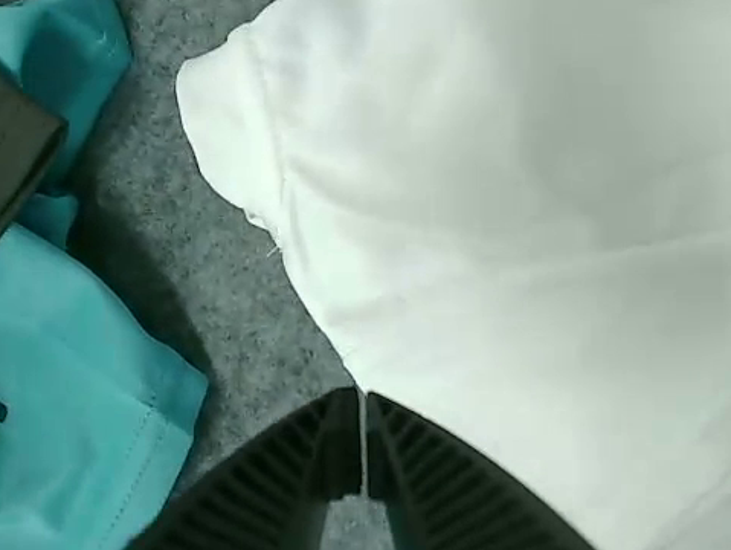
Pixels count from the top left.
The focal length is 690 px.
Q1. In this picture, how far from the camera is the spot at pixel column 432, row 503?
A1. The depth is 100 mm.

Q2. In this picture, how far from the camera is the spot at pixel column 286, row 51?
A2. The depth is 201 mm.

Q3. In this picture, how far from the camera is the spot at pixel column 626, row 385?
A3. The depth is 197 mm.

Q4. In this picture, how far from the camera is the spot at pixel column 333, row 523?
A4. The depth is 221 mm.

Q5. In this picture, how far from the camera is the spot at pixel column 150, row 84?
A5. The depth is 249 mm.

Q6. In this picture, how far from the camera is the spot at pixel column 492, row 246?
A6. The depth is 209 mm.

